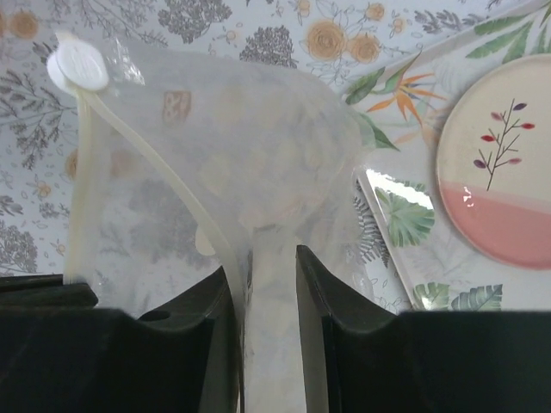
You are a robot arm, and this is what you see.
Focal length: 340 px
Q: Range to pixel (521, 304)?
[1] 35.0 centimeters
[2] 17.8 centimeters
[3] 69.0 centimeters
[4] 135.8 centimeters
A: 1
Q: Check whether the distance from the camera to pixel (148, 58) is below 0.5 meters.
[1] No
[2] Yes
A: 2
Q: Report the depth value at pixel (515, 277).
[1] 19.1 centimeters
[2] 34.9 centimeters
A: 2
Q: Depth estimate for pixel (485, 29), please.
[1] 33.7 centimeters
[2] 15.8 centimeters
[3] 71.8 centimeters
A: 1
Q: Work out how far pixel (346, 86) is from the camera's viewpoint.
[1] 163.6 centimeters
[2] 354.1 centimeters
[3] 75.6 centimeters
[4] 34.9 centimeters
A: 4
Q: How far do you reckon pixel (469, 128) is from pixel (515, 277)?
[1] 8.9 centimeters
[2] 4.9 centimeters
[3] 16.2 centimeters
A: 3
